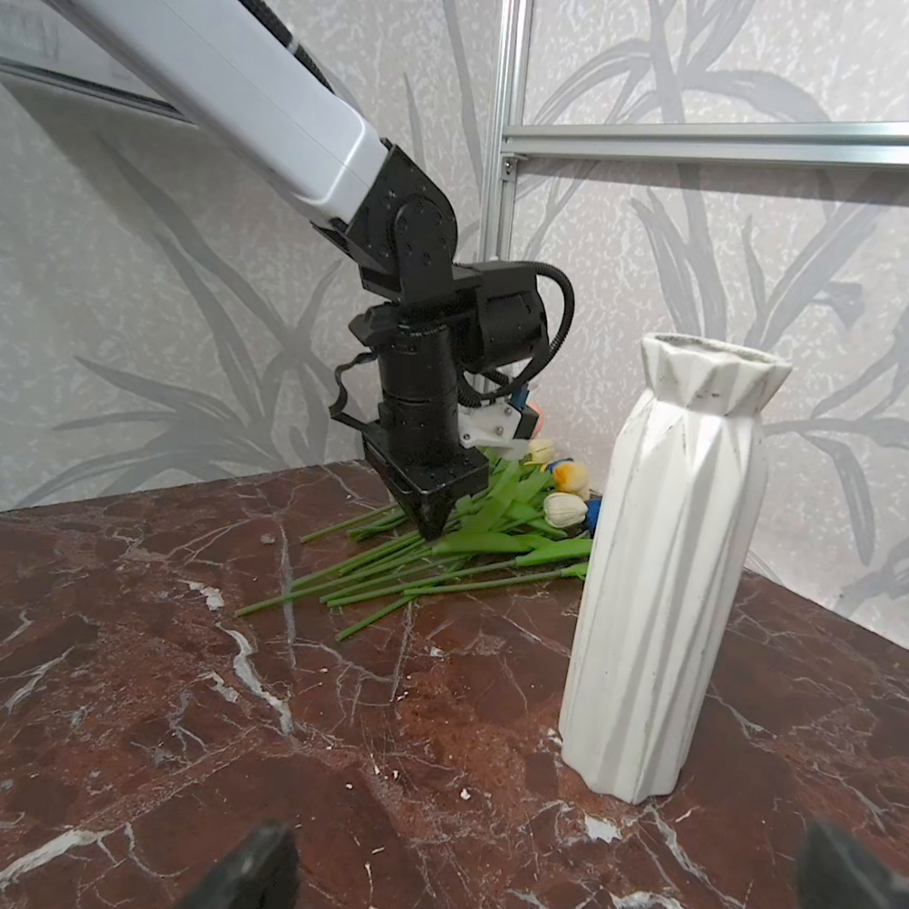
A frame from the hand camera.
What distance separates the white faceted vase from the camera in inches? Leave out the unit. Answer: 10.9
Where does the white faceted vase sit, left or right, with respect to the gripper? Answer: right
